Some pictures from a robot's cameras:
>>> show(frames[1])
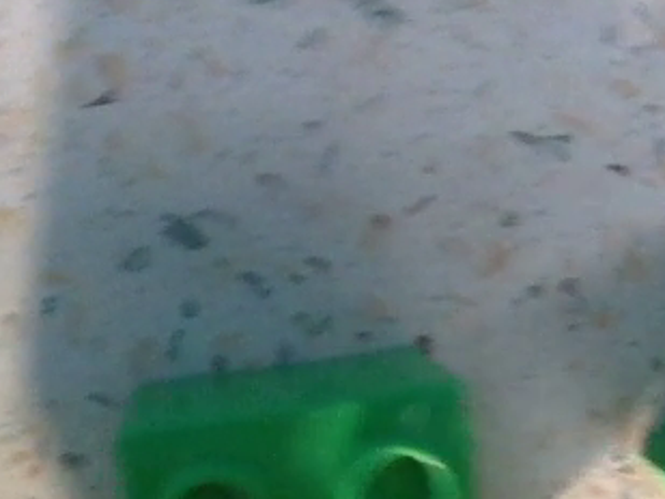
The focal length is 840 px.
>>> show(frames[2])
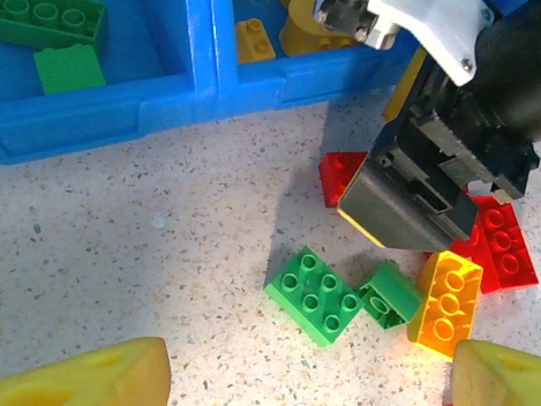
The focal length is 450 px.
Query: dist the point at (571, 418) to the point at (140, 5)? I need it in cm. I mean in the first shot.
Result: 6.5 centimeters
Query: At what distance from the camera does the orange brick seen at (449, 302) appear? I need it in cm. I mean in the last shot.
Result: 26.6 centimeters
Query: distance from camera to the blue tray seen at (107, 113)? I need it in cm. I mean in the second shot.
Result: 23.1 centimeters
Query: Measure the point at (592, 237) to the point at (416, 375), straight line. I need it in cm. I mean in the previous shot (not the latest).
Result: 2.9 centimeters
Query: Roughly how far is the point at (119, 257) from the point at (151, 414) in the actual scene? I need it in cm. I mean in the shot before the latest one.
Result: 1.9 centimeters
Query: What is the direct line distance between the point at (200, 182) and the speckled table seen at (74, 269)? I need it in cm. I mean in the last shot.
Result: 8.6 centimeters
